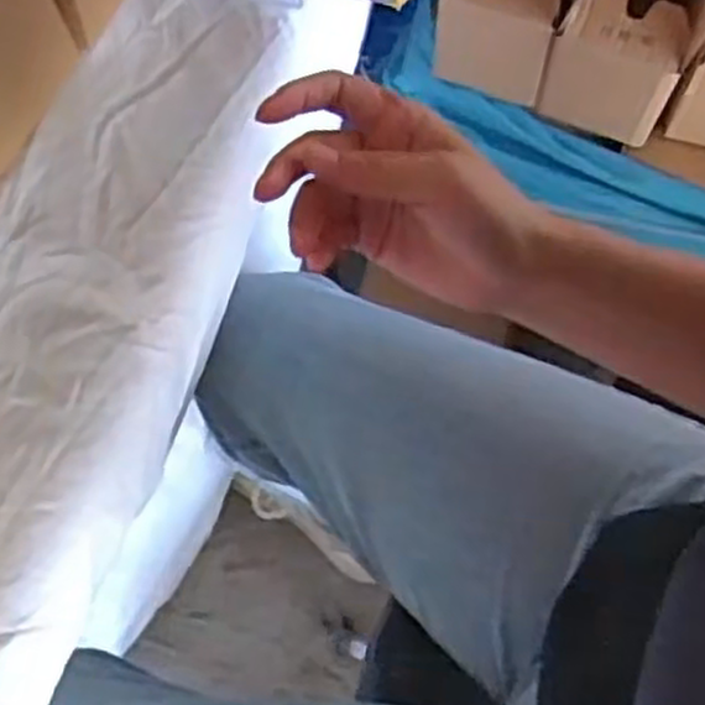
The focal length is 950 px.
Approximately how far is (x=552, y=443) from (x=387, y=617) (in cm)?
16.5

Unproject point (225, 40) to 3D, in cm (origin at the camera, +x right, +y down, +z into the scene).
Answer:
(-7.9, -19.5, 57.0)

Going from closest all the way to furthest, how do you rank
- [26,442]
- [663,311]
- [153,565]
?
[663,311], [26,442], [153,565]

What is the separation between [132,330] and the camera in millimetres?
511

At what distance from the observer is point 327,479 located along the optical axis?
0.663m

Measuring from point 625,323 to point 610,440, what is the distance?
18.5cm

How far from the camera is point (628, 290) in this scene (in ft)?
1.367

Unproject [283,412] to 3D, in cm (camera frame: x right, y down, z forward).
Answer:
(-4.8, 4.1, 66.3)

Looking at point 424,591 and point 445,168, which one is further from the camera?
point 424,591

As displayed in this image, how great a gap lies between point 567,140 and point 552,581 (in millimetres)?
415

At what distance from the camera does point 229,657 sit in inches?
41.93

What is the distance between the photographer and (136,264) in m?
0.520

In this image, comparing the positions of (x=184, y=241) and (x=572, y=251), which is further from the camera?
(x=184, y=241)

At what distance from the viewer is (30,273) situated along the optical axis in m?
0.509

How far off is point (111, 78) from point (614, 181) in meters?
0.473

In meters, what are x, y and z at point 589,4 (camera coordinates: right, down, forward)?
(0.178, -0.262, 0.703)

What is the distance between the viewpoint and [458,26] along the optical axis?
77.0 centimetres

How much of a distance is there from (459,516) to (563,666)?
14.4 cm

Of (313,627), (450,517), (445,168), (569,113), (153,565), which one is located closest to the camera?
(445,168)

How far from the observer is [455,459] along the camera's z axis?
61.2 centimetres

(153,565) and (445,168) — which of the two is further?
(153,565)

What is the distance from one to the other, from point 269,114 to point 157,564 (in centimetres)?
68.3

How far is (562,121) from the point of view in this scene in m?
0.826
